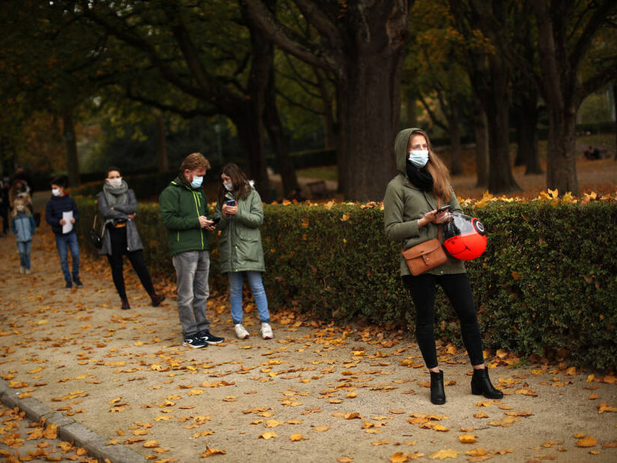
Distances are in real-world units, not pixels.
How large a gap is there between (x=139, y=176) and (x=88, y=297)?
25807 millimetres

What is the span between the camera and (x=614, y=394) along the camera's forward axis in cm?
522

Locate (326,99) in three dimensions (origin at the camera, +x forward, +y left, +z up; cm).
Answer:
(2935, -77, 562)

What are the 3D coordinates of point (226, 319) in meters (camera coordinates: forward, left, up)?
(9.48, 1.12, -1.22)

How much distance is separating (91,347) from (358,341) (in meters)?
3.16

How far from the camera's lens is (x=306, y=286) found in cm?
867

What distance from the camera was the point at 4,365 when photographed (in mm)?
7445

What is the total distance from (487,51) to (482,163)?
304 inches

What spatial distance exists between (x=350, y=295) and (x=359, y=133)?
515 cm

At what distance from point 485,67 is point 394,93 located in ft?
32.0

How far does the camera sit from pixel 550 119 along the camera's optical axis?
1539 cm

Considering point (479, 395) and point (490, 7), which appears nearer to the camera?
point (479, 395)

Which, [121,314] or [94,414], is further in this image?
[121,314]

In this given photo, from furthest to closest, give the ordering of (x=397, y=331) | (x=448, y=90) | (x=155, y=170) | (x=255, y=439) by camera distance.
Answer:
1. (x=155, y=170)
2. (x=448, y=90)
3. (x=397, y=331)
4. (x=255, y=439)

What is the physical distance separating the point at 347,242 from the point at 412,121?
32.8m

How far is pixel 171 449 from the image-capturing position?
4.81 meters

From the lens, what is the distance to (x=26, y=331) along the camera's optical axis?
925 centimetres

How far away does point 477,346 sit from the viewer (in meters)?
5.33

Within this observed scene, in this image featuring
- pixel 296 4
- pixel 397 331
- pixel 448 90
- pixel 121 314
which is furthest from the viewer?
pixel 448 90

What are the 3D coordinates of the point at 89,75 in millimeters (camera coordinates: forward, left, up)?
(21427, 6844, 4885)

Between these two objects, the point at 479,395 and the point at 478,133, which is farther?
the point at 478,133

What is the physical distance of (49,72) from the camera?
63.9ft

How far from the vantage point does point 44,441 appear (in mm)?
5308
